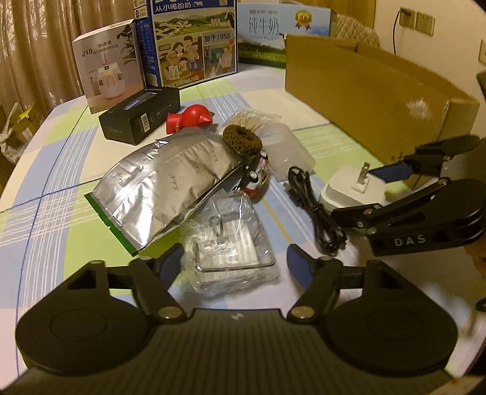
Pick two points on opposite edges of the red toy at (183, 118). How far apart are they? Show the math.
Real size ≈ 6.8 cm
Edges: (165, 123), (212, 112)
Size in pixels = √((212 - 165)² + (123 - 112)²) = 48 px
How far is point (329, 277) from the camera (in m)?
0.08
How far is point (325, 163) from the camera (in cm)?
27.5
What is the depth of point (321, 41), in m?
0.38
